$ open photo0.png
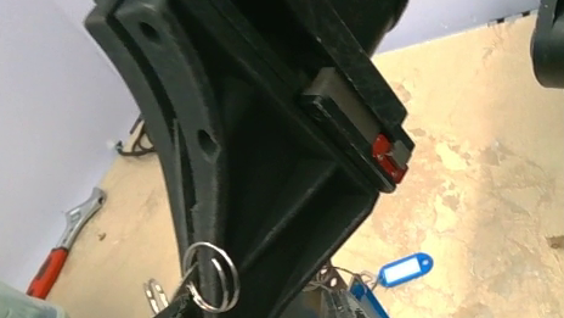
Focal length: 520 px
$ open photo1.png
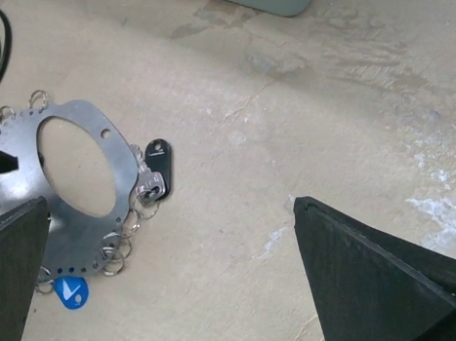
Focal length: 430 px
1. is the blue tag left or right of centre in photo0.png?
right
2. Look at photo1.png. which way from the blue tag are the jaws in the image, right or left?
right
